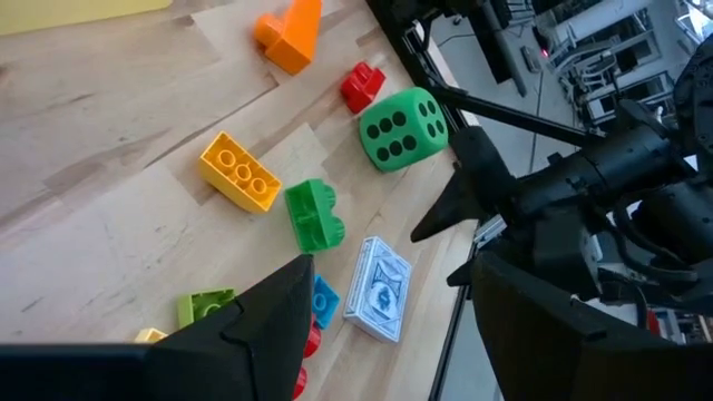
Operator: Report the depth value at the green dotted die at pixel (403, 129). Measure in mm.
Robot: 404
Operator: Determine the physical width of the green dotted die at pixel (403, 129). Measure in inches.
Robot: 4.1
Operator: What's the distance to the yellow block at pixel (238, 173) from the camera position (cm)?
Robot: 28.5
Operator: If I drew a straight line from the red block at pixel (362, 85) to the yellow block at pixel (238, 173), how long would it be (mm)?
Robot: 211
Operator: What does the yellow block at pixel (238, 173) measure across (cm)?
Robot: 3.7
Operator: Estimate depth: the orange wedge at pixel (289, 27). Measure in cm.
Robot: 34.9
